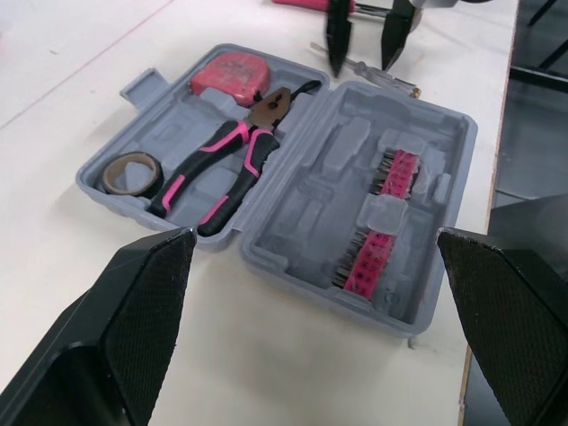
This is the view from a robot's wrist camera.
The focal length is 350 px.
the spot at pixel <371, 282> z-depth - 20.8cm
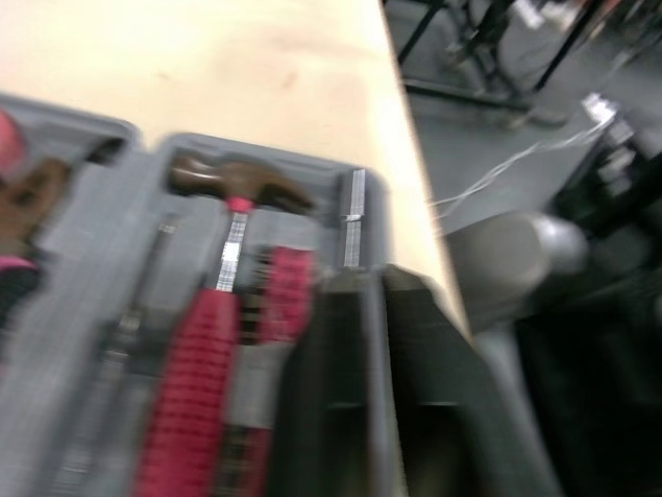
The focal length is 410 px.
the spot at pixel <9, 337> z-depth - 13.5cm
